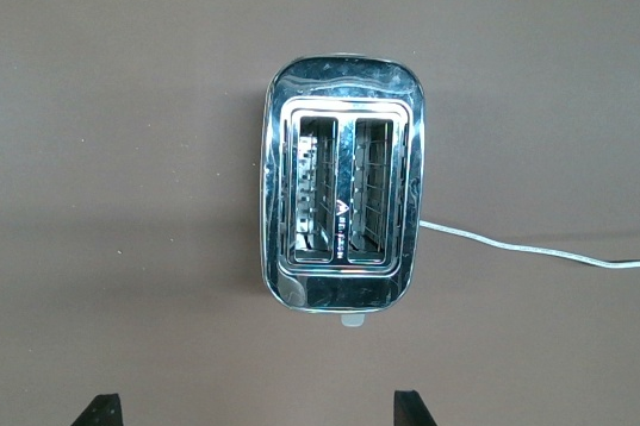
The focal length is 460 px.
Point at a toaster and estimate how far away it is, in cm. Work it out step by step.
Position in the image: (343, 183)
Edge pixels: (339, 313), (344, 56)
Size in pixels = sqrt((344 - 339)^2 + (313 - 56)^2) = 257 px
Actual size: about 24.7 cm
Depth = focal length * actual size / size in pixels = 460 * 24.7 / 257 = 44.2 cm
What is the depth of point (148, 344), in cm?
65.3
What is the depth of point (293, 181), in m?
0.440
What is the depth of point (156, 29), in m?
0.583
